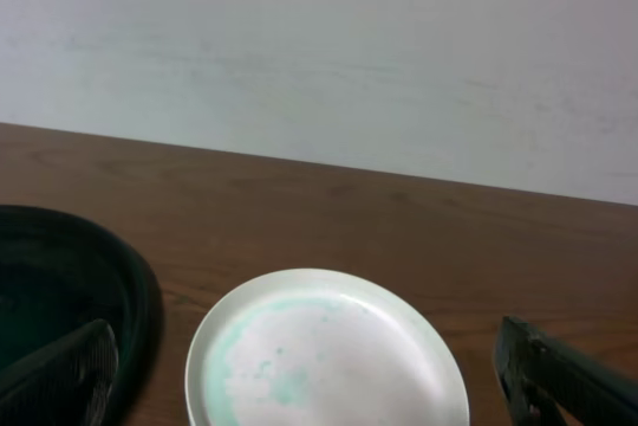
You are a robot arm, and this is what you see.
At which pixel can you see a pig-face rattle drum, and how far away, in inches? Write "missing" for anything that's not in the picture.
missing

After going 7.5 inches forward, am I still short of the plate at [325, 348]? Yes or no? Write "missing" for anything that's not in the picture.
no

